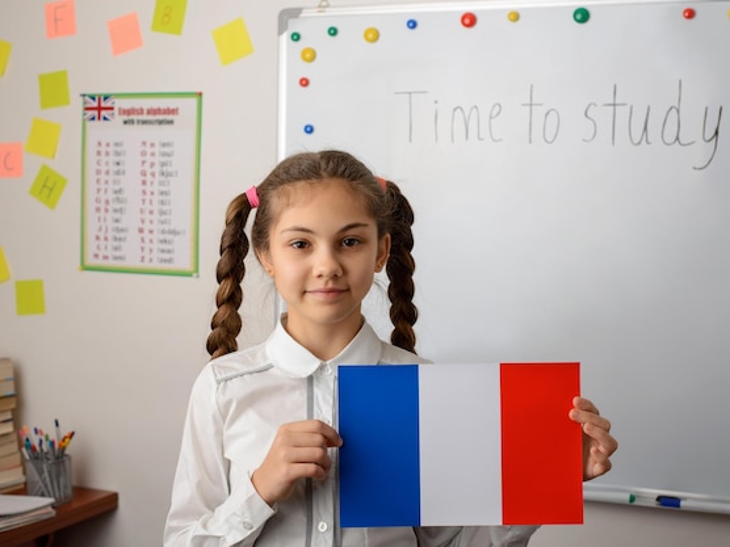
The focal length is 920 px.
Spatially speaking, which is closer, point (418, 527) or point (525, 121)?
point (418, 527)

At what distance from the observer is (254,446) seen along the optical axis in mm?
1174

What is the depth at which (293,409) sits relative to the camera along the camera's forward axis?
1.21 m

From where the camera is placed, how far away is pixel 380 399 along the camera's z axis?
3.61 ft

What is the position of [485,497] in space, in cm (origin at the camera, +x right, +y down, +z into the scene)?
(15, 27, 112)

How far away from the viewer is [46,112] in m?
2.36

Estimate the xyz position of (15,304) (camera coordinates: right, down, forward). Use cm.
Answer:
(-92, 8, 242)

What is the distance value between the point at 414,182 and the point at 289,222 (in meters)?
0.81

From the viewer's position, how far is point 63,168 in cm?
234

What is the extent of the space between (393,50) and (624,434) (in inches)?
36.8

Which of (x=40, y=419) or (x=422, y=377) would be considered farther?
(x=40, y=419)

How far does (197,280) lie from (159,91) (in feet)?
1.53

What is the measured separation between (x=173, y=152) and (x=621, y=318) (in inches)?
43.8

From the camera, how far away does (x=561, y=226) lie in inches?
73.0

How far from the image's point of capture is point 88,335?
7.66 feet

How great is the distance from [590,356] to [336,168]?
2.78 ft

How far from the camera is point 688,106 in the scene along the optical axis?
1.76m

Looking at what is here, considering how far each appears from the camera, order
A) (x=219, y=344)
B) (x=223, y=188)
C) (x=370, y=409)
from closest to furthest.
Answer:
(x=370, y=409) → (x=219, y=344) → (x=223, y=188)

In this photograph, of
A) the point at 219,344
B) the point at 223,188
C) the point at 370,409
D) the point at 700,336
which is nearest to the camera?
the point at 370,409

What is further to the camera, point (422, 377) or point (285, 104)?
point (285, 104)

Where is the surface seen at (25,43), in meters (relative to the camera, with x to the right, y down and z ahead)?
(-0.88, -0.59, 2.38)

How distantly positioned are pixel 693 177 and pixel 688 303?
9.6 inches

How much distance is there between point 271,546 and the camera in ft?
3.72
